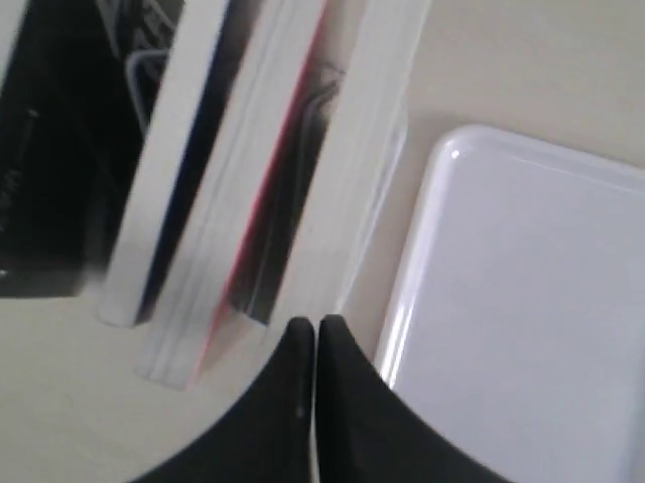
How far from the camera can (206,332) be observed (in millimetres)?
138

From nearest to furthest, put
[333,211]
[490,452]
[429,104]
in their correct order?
[333,211] < [490,452] < [429,104]

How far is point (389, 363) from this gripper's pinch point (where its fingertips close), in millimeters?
228

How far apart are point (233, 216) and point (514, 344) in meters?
0.26

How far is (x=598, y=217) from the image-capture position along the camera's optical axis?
0.34 m

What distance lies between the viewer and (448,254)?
13.37 inches

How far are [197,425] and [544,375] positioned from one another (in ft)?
0.76

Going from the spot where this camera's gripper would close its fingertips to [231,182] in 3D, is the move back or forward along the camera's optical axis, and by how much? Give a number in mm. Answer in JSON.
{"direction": "forward", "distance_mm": 22}

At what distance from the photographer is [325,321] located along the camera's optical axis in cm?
11.2

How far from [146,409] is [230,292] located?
9.37 inches

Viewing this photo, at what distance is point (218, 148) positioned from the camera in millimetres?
143

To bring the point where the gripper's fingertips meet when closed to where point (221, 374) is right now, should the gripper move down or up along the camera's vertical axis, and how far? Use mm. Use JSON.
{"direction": "down", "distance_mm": 74}

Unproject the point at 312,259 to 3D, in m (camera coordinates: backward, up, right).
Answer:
(-0.137, -0.011, -0.002)

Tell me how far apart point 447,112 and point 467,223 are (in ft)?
0.27

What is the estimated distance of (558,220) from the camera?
33.8 cm

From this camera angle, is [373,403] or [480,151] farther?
[480,151]

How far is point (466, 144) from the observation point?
0.35 metres

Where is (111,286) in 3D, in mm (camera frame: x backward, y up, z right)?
(-143, -19, -60)

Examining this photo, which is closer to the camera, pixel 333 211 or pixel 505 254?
pixel 333 211

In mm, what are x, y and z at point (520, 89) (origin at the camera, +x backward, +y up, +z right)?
(-356, 94, 142)

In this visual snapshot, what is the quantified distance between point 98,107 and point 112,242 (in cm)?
6.6

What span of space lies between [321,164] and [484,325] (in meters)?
0.24

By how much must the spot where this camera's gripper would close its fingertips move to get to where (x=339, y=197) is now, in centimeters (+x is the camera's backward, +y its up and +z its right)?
(-1.9, 3.8, 0.6)

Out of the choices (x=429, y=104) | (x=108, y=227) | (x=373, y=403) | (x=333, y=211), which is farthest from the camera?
(x=429, y=104)

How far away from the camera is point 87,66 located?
0.601ft

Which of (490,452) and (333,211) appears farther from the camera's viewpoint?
(490,452)

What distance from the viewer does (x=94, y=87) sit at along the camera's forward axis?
0.623ft
